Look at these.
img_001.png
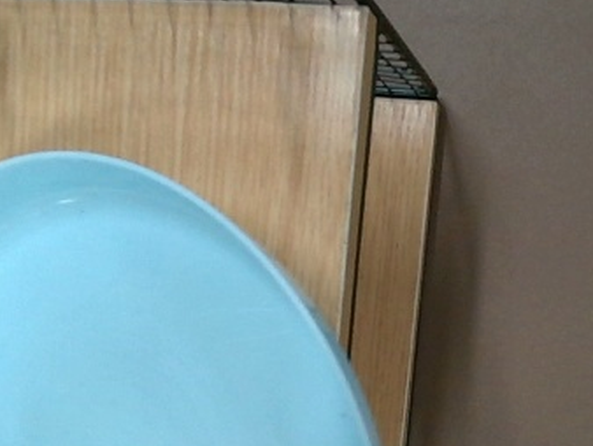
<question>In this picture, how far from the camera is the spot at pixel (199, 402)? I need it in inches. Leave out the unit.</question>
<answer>6.9</answer>
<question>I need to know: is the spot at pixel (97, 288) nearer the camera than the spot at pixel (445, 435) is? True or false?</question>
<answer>true</answer>
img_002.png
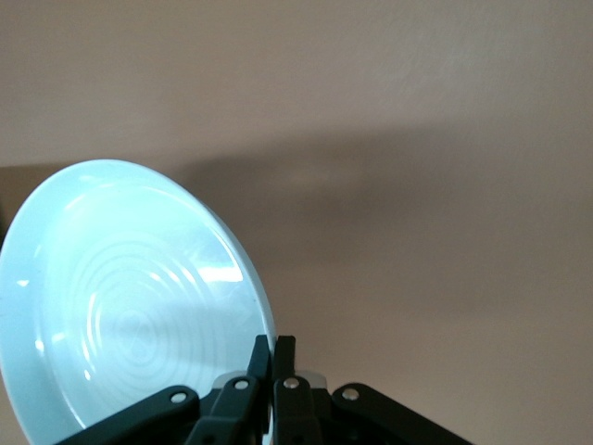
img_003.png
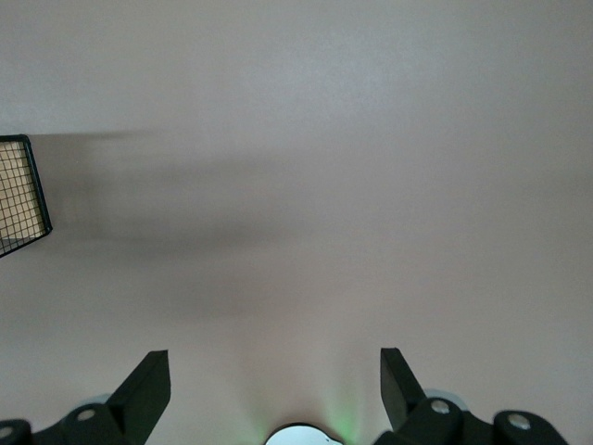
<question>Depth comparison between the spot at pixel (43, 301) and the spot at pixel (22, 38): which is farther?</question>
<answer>spot at pixel (43, 301)</answer>
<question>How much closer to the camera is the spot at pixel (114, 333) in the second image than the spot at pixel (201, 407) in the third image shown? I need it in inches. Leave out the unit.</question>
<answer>19.8</answer>
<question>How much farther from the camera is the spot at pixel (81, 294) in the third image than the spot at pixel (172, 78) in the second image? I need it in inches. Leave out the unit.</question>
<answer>10.9</answer>
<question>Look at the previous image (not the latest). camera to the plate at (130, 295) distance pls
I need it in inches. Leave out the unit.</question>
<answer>7.7</answer>
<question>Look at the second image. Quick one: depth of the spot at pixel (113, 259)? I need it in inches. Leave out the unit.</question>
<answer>7.6</answer>
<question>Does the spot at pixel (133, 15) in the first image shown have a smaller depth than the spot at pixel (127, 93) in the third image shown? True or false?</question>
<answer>true</answer>
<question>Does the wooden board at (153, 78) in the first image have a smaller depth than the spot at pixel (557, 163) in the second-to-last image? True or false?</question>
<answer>true</answer>
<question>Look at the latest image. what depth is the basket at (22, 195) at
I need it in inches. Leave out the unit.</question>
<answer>21.6</answer>
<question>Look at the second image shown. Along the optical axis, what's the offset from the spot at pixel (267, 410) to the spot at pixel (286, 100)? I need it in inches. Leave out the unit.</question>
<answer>8.0</answer>
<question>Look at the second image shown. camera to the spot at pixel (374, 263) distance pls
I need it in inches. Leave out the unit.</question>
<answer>14.3</answer>
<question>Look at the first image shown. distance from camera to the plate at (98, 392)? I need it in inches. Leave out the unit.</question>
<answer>7.5</answer>
